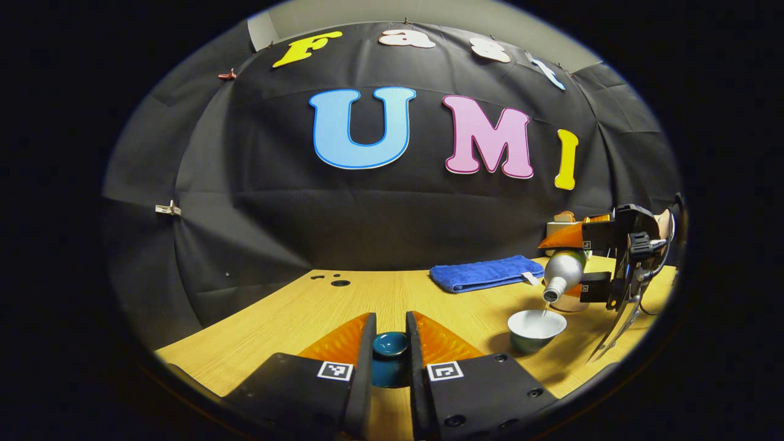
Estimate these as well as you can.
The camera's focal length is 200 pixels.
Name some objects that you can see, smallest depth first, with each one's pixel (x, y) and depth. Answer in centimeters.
- blue towel: [457, 278]; 48.3 cm
- blue letter U: [333, 143]; 53.1 cm
- pink letter M: [471, 125]; 54.0 cm

